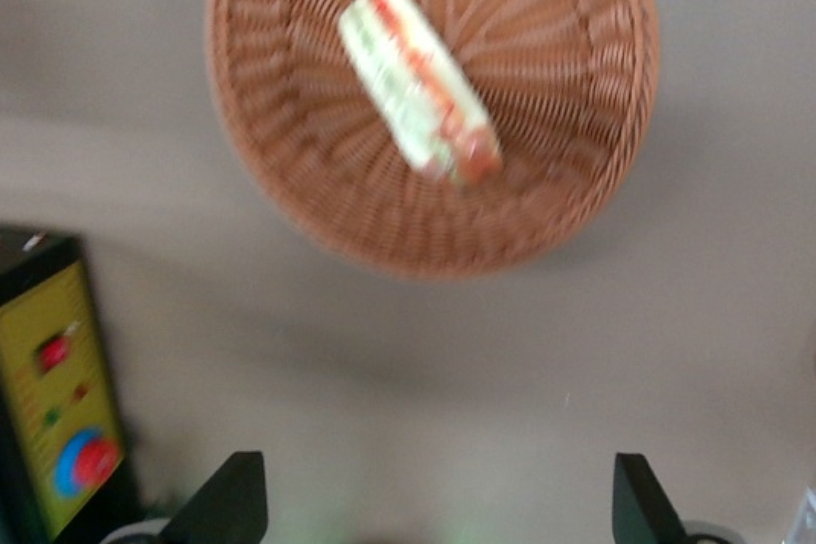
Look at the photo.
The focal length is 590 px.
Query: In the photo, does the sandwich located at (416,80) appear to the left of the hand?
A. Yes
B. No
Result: A
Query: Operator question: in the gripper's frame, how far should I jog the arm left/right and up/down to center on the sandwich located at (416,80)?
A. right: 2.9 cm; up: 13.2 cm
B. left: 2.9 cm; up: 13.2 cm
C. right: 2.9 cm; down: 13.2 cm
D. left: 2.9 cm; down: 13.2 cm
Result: B
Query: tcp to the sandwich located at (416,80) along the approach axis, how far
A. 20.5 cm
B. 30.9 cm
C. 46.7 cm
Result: A
